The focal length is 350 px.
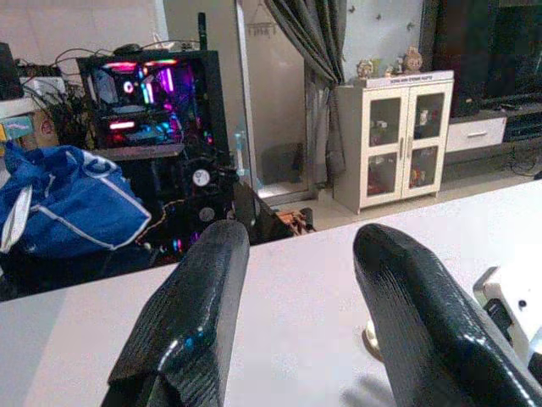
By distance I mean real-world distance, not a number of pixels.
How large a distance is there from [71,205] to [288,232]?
485 millimetres

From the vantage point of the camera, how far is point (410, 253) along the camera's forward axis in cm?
7.6

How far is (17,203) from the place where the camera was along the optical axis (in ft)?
2.25

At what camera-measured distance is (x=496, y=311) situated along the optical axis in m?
0.24

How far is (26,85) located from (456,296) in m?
1.32

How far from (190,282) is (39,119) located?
1.19 metres

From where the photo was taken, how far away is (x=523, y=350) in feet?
0.78

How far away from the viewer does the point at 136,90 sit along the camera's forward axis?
3.916 feet

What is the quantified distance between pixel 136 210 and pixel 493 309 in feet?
2.43

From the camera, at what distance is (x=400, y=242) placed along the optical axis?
0.265 ft

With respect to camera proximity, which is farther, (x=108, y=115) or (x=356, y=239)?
(x=108, y=115)

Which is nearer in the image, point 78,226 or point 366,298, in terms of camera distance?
point 366,298

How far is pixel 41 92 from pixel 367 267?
4.296 ft

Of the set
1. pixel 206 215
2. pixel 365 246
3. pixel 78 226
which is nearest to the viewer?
pixel 365 246

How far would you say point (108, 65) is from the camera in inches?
44.52

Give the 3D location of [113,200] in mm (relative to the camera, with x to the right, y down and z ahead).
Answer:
(-362, -16, 787)

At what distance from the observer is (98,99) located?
1145 millimetres

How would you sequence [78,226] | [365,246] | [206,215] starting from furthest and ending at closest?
1. [206,215]
2. [78,226]
3. [365,246]

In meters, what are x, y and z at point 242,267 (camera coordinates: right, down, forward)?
(-0.008, 0.016, 0.090)

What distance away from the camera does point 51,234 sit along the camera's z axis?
28.40 inches

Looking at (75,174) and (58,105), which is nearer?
(75,174)

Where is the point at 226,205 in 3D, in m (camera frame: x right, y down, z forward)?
(-0.138, -0.005, 1.036)

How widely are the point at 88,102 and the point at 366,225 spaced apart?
123.6 centimetres
